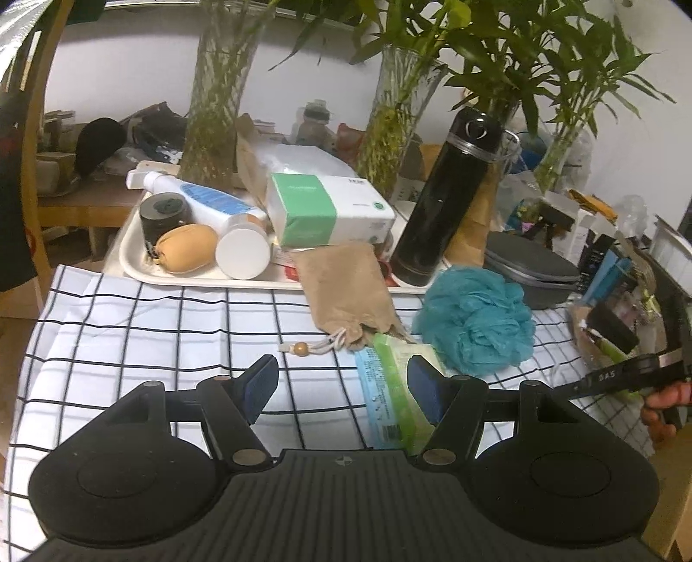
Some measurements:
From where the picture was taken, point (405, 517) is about 44 mm away.
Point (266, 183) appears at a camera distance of 365 mm.
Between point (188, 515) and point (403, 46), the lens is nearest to point (188, 515).
